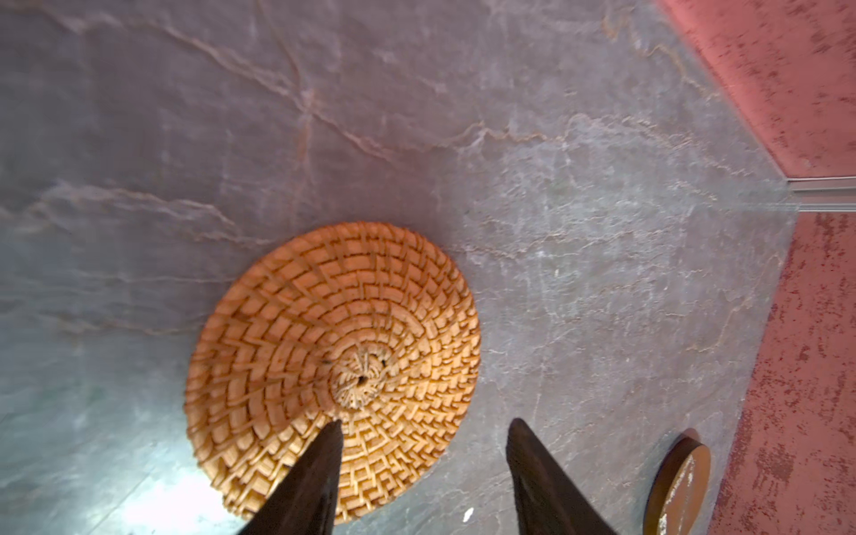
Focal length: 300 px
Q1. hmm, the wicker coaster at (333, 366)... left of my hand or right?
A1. Left.

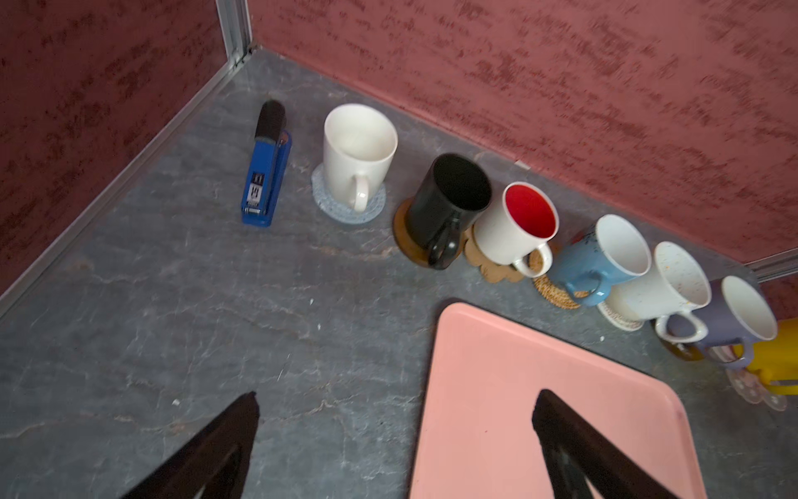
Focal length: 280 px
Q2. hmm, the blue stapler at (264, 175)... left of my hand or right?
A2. Left.

